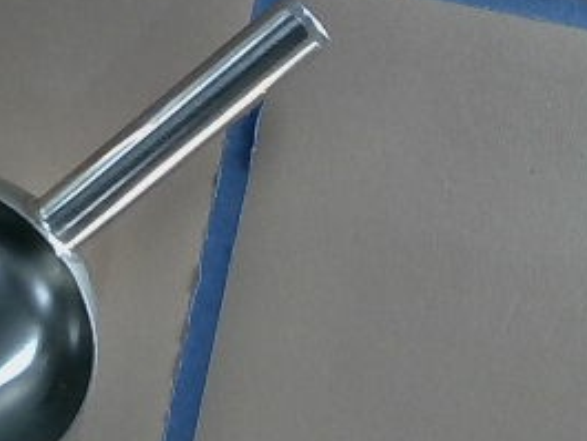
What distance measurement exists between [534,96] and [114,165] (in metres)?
0.146

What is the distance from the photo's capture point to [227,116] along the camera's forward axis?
11.07 inches

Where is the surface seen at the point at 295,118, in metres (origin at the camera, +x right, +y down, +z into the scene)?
(0.001, -0.033, 0.337)

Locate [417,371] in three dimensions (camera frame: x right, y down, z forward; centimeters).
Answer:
(4.0, 4.9, 35.6)

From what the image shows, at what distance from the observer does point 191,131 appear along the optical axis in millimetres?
281

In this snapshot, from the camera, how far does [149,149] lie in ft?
0.924

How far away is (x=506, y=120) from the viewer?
0.348 m

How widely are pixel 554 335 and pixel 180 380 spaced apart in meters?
0.125

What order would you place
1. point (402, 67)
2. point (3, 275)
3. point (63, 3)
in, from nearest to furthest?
point (3, 275)
point (63, 3)
point (402, 67)

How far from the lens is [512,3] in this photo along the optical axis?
34.2 centimetres

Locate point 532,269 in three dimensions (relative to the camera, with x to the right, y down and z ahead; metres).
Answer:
(0.078, 0.015, 0.357)

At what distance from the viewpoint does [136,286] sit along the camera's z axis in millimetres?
338

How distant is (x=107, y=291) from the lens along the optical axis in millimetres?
337

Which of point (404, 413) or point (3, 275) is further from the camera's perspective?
point (404, 413)

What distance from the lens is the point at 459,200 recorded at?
0.349m

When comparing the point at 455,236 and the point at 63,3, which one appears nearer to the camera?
the point at 63,3

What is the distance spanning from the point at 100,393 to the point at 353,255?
0.095m

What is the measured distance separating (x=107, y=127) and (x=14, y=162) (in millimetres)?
33

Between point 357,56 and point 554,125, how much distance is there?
0.069 metres

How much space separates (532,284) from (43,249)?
0.541 feet

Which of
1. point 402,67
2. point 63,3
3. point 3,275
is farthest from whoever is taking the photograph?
point 402,67

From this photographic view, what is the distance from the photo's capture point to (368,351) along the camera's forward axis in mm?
352
